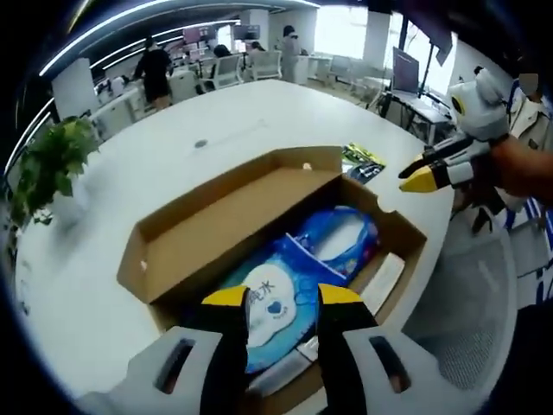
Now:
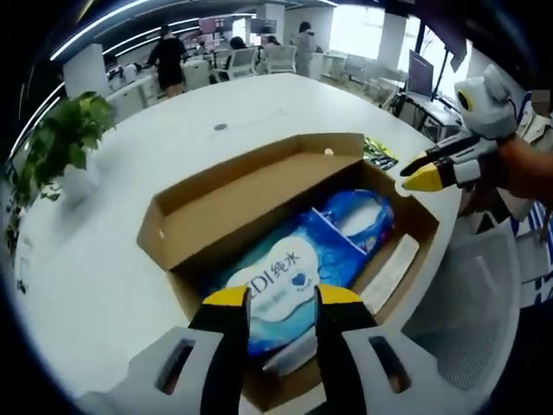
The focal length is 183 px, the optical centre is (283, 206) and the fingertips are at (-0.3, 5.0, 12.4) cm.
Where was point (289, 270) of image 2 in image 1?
[264, 298]
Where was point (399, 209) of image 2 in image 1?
[383, 226]
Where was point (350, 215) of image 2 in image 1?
[329, 236]
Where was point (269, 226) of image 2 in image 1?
[240, 256]
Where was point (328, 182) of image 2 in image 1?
[307, 202]
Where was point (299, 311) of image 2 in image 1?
[277, 337]
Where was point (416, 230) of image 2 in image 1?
[402, 247]
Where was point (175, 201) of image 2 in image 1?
[157, 228]
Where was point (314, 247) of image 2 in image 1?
[289, 274]
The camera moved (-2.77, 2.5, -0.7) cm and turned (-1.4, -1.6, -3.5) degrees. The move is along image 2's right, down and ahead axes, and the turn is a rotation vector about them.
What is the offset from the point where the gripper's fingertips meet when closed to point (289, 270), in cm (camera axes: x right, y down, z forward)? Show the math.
Match in image 1: (264, 298)
Lens distortion: too large to triangulate
Estimated depth ≈ 19.0 cm
Right of the camera ≈ 0.7 cm
Down from the camera ≈ 6.9 cm
From the fingertips = (right, down, depth) - fingertips = (0.7, 6.9, 19.0) - (-0.3, 5.0, 12.4) = (1.0, 1.9, 6.6) cm
Would closing now pinch that exact spot? no
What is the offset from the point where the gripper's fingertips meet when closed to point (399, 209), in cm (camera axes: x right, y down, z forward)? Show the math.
Match in image 1: (383, 226)
Lens distortion: too large to triangulate
Estimated depth ≈ 22.9 cm
Right of the camera ≈ 17.1 cm
Down from the camera ≈ 0.5 cm
From the fingertips = (right, down, depth) - fingertips = (17.1, 0.5, 22.9) - (-0.3, 5.0, 12.4) = (17.4, -4.5, 10.5) cm
Would closing now pinch that exact spot? no
